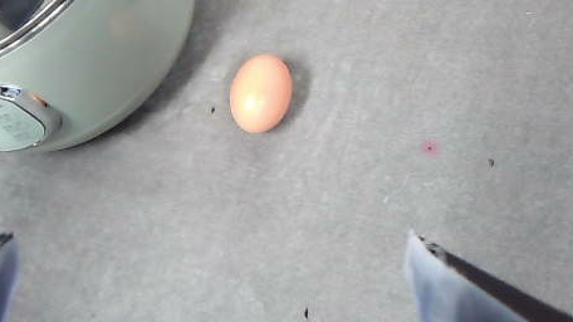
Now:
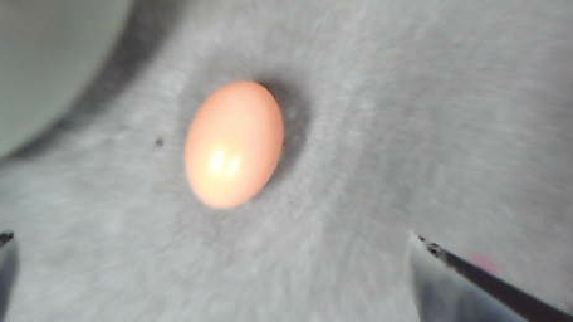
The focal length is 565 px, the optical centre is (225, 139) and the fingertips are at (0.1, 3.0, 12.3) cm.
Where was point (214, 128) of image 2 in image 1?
[246, 81]
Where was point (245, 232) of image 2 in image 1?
[275, 153]
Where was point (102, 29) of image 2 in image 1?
[176, 32]
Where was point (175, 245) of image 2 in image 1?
[229, 169]
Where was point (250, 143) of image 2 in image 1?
[270, 88]
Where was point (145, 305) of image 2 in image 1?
[214, 206]
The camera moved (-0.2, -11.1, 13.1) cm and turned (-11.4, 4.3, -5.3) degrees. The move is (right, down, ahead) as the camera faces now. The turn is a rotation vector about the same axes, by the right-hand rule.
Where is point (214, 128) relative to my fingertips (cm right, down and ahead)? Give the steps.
Same point in image 1: (246, 81)
Lens distortion: small
With the camera's turn undone = (246, 81) rotated by (11.4, -4.3, 5.3) degrees = (214, -36)
Shift in y = -36 - 128 = -164 px
Pixels from centre = -36 - 139 = -175 px
Depth = (focal length × move down - pixels from centre × move ahead) / shift = (565 × (-11.1) - (-175) × 13.1) / (-164) = (-6271.5 - (-2292.5)) / (-164) = -3979 / (-164) = 24.3 cm
Right of the camera = (x - centre x) × depth / focal length = (214 - 225) × 24.3 / 565 = -0.5 cm
Down from the camera = (y - centre y) × depth / focal length = (128 - 139) × 24.3 / 565 = -0.5 cm
From the fingertips = (right, down, depth) - fingertips = (-0.5, -0.5, 24.3) - (0.1, 3.0, 12.3) = (-0.6, -3.5, 12.0) cm
Would the fingertips close on that exact spot? no
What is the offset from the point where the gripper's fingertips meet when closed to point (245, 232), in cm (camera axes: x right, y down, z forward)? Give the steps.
Same point in image 1: (275, 153)
Lens distortion: small
With the camera's turn undone = (275, 153) rotated by (11.4, -4.3, 5.3) degrees = (237, 43)
Shift in y = 43 - 232 = -189 px
Pixels from centre = 43 - 139 = -96 px
Depth = (focal length × move down - pixels from centre × move ahead) / shift = (565 × (-11.1) - (-96) × 13.1) / (-189) = (-6271.5 - (-1257.6)) / (-189) = -5013.9 / (-189) = 26.5 cm
Right of the camera = (x - centre x) × depth / focal length = (245 - 225) × 26.5 / 565 = 0.9 cm
Down from the camera = (y - centre y) × depth / focal length = (232 - 139) × 26.5 / 565 = 4.4 cm
From the fingertips = (right, down, depth) - fingertips = (0.9, 4.4, 26.5) - (0.1, 3.0, 12.3) = (0.8, 1.4, 14.2) cm
Would the fingertips close on that exact spot? no
